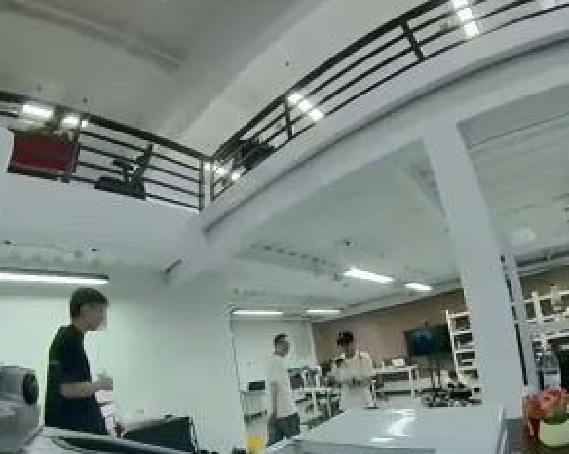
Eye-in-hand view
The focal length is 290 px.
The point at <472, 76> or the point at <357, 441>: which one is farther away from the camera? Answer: The point at <472, 76>
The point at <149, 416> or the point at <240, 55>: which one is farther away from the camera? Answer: The point at <240, 55>
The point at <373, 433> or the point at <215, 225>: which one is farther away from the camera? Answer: The point at <215, 225>
